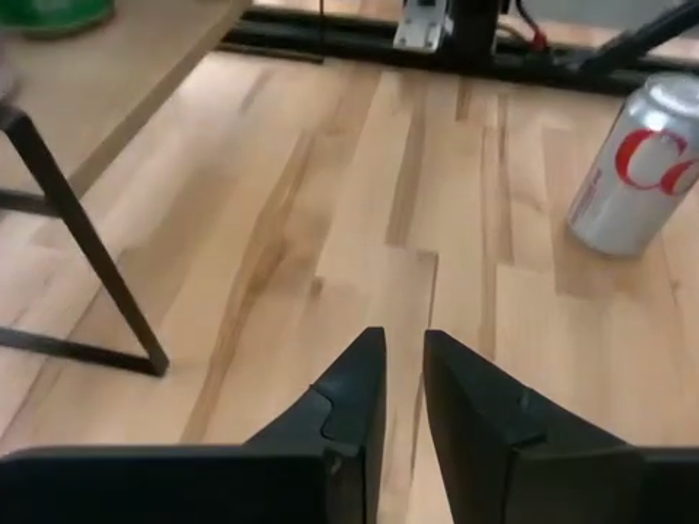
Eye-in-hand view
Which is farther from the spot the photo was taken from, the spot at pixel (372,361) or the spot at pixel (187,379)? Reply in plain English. It's the spot at pixel (187,379).
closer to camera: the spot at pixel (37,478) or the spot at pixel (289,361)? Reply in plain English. Closer: the spot at pixel (37,478)
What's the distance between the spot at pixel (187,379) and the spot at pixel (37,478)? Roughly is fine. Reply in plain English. Just about 27 cm.
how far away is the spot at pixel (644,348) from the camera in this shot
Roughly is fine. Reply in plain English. 31 cm or so.
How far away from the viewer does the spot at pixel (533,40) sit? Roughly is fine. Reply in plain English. Around 53 cm.
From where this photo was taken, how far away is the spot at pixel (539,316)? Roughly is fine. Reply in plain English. Estimated at 33 cm.
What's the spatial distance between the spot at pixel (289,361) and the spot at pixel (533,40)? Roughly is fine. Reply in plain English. Somewhere around 46 cm.
